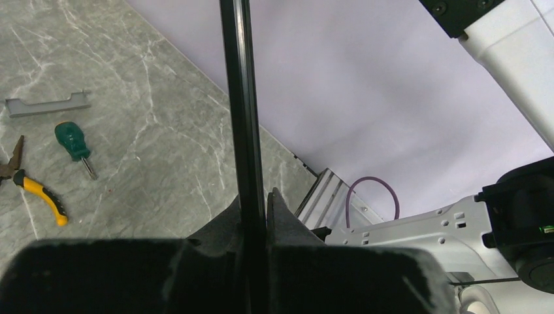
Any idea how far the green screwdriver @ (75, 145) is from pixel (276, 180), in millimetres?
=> 348 mm.
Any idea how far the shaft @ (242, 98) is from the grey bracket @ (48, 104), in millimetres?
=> 498 mm.
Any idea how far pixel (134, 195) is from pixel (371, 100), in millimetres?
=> 454 mm.
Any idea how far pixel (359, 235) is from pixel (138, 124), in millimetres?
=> 408 mm.
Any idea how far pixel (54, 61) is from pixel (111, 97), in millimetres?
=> 108 mm.
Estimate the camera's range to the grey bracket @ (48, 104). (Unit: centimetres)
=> 43.3 cm.
